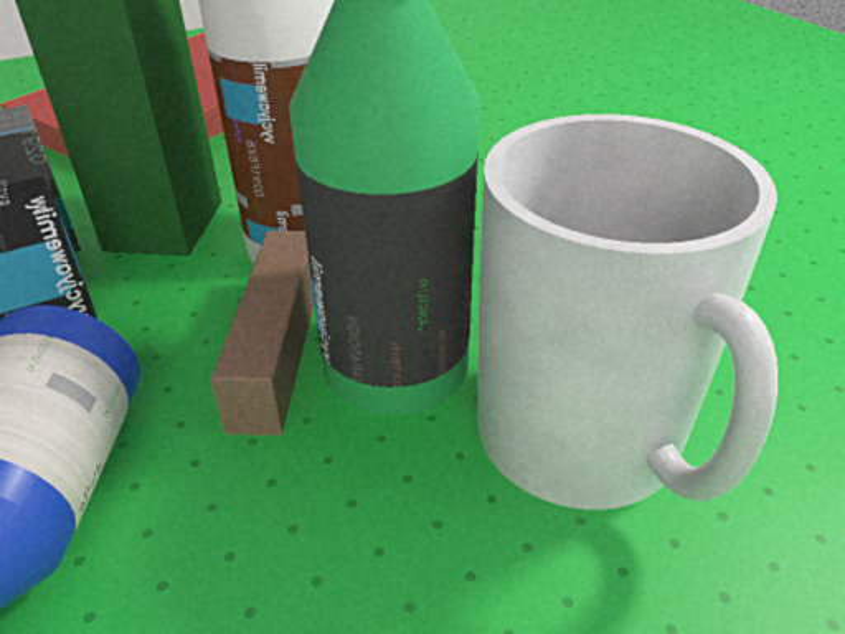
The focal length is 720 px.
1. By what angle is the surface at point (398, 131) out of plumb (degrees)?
28°.
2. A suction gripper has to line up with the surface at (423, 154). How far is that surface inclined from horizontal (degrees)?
90°.
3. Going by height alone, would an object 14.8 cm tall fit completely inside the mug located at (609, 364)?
No.
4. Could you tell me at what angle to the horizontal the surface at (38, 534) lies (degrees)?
78°.
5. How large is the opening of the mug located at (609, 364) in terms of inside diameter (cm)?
7.2 cm.
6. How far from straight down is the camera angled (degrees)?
51°.
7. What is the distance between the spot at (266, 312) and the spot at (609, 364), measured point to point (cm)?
13.9 cm.
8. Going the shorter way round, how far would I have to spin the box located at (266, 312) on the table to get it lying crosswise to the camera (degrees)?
88°.
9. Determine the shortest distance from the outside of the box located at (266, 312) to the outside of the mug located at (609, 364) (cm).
7.2 cm.
